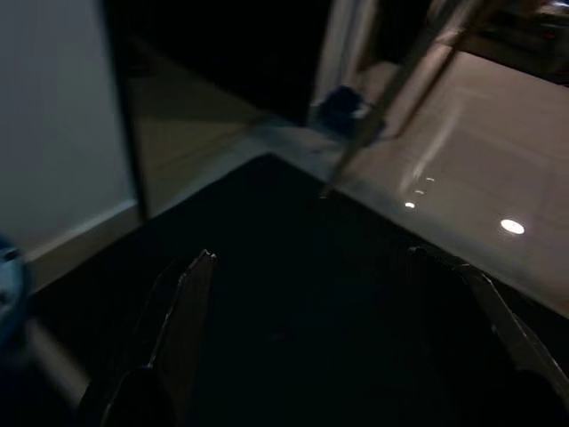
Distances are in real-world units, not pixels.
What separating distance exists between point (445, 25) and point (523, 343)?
0.952m

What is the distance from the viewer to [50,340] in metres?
0.752

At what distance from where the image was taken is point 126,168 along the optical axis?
892 millimetres

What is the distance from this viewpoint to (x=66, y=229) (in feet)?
2.742

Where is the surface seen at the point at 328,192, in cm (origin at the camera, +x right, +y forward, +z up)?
(12.7, 118.9, 6.1)

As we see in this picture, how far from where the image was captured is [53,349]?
0.740m

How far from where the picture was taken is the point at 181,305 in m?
0.079

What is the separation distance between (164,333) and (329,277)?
0.905 meters

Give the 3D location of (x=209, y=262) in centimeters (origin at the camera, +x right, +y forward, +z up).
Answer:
(-2.4, 10.9, -1.5)

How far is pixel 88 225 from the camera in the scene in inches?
34.31

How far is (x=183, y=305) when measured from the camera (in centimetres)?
8.0

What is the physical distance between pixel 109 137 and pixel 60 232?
246mm

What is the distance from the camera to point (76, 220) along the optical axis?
2.772 ft

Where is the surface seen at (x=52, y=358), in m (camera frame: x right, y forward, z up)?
(-0.477, 0.727, -0.297)

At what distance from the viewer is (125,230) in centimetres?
95.9

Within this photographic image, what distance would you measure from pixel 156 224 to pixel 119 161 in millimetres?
206
